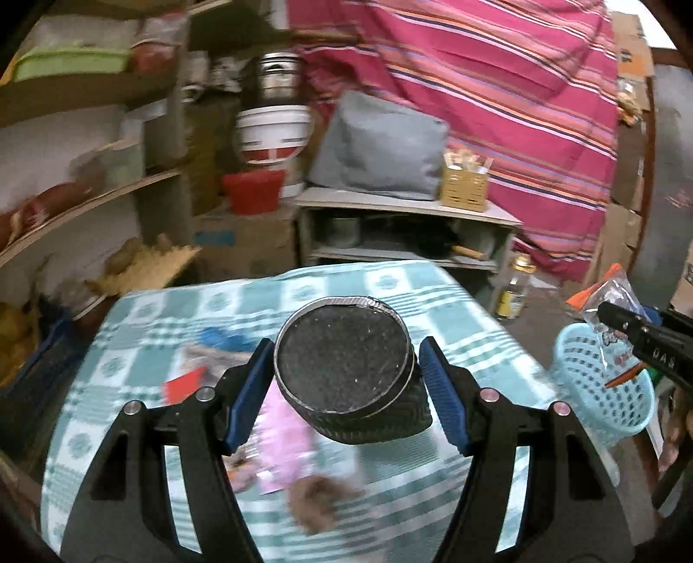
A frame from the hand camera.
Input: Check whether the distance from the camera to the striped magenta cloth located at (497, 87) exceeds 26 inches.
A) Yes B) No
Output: A
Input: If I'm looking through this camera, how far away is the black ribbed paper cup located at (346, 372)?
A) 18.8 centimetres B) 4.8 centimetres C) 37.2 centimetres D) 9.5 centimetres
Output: D
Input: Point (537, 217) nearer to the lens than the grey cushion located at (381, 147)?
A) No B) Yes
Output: A
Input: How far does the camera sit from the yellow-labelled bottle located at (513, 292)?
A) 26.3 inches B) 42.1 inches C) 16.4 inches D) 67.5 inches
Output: B
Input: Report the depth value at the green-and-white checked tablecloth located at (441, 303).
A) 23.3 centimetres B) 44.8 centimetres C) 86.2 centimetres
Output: B
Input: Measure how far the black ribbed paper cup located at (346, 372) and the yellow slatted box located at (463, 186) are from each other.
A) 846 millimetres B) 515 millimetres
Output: A
